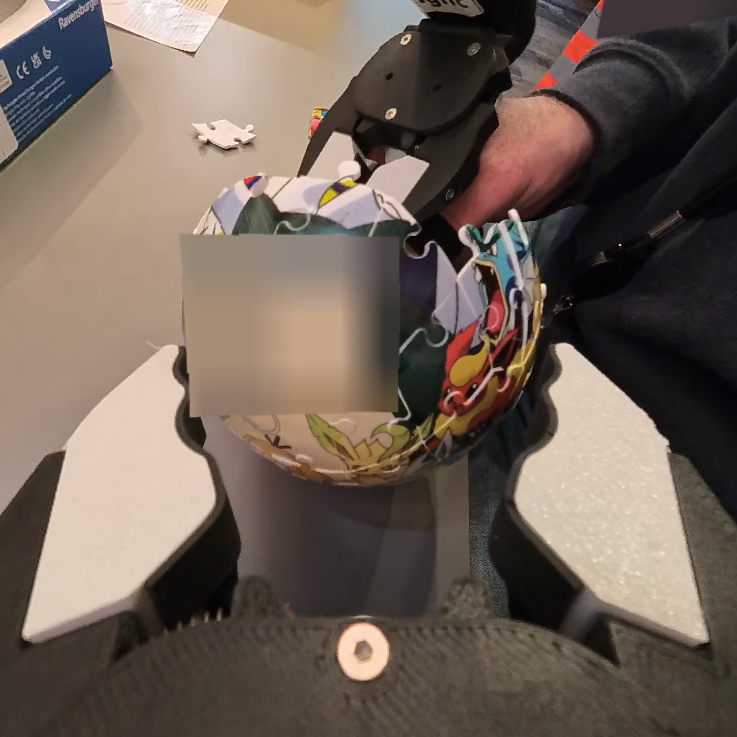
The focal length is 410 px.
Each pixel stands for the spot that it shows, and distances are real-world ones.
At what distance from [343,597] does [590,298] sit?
21.2 centimetres

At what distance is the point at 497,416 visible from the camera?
126mm

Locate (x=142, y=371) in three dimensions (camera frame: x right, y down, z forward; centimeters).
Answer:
(-5.8, 0.1, 10.5)

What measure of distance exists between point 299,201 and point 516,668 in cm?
10.3

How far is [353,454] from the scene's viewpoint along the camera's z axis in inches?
4.53

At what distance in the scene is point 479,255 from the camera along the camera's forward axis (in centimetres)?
10.9

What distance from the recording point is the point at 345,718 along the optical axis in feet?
0.14

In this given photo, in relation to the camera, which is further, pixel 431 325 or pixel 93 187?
pixel 93 187

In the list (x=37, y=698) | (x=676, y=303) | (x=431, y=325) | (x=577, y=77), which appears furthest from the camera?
(x=577, y=77)

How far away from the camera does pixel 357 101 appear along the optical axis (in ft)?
0.67

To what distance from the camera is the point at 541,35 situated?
8.426 ft

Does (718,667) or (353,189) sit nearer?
(718,667)

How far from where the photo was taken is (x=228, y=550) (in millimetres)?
73

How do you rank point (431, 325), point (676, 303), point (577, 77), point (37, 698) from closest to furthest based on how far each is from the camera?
point (37, 698), point (431, 325), point (676, 303), point (577, 77)

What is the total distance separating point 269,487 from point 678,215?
23.8cm

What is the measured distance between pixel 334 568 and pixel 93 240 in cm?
21.0

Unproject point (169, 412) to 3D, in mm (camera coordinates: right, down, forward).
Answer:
(-45, 10, 92)

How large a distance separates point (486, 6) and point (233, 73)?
246 mm

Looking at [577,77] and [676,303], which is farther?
[577,77]

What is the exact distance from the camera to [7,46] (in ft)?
0.67

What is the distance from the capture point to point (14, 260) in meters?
0.20

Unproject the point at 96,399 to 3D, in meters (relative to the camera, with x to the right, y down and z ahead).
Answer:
(-0.122, 0.014, 0.182)
